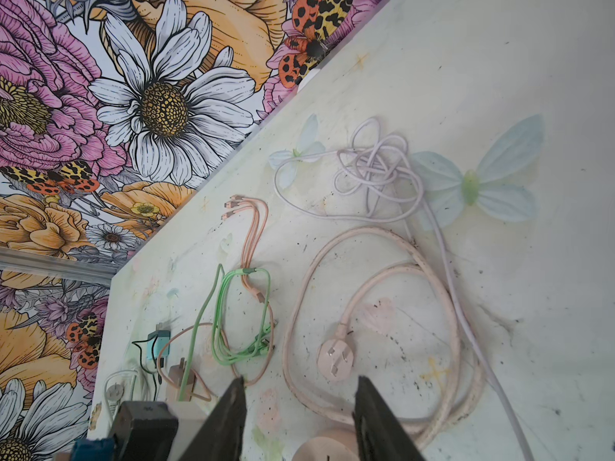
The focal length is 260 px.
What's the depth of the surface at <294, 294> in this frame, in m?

0.329 metres

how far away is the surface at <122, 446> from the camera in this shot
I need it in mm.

120 millimetres

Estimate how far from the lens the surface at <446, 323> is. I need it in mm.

218 millimetres

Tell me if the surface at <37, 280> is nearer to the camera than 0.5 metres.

no

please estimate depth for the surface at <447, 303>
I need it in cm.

21.4 centimetres

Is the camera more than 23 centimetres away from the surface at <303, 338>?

yes

